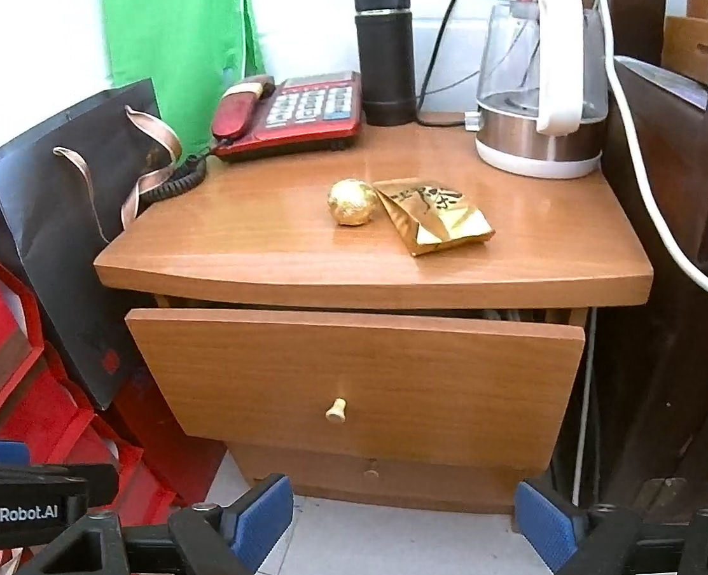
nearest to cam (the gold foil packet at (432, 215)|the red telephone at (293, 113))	gold foil packet
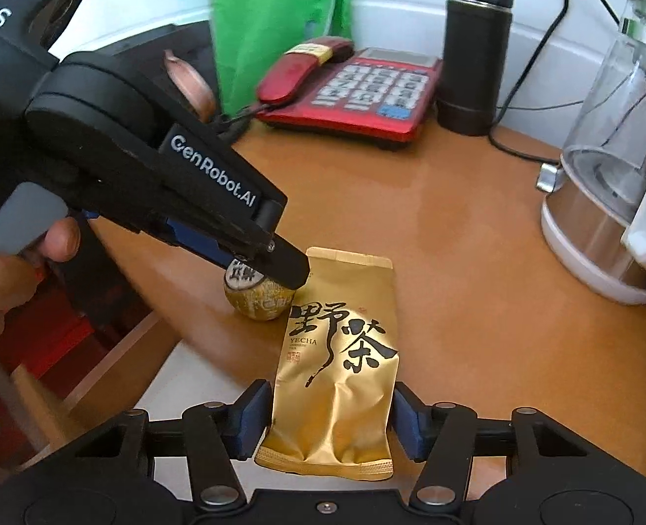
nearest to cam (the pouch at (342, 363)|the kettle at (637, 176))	pouch
